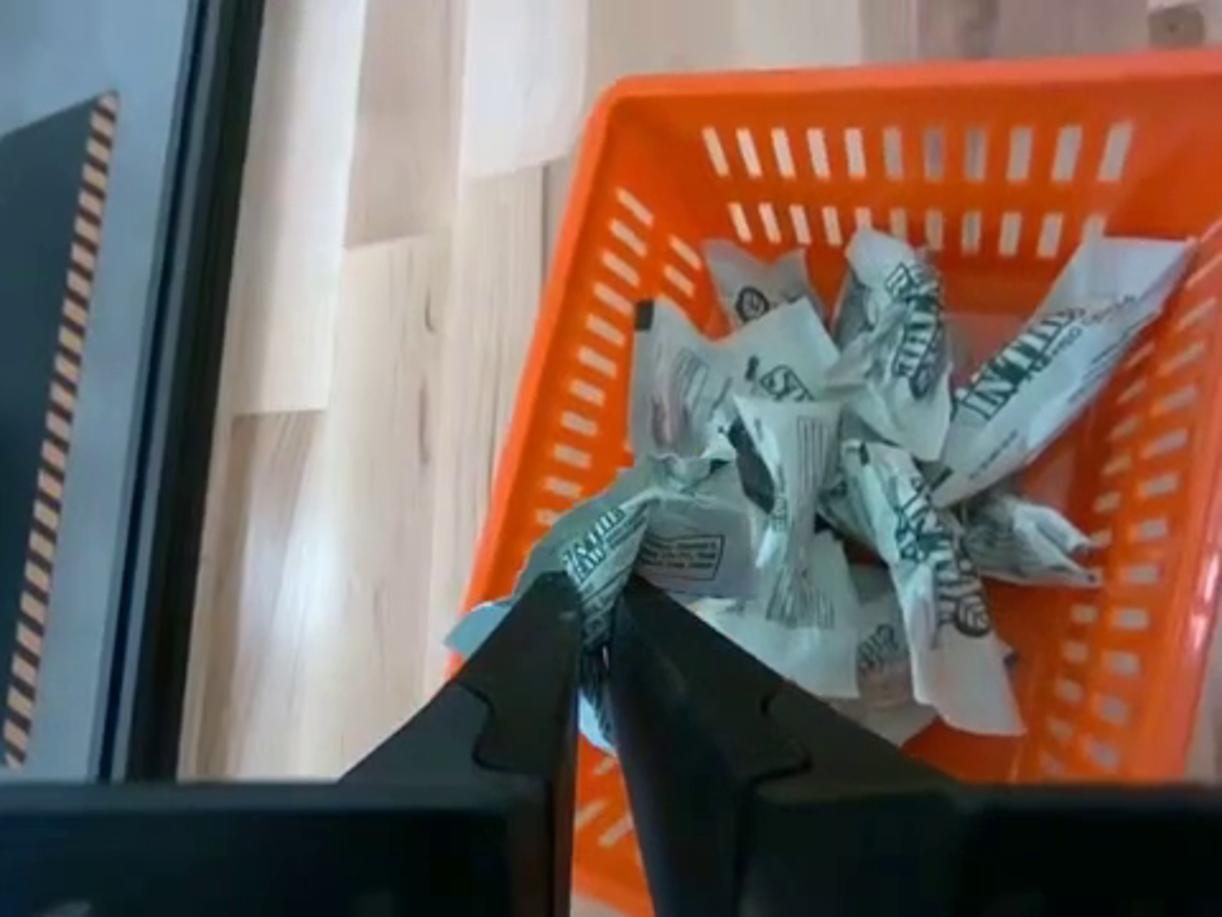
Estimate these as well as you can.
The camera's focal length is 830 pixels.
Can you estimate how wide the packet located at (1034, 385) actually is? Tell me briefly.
Looks like 1.7 cm.

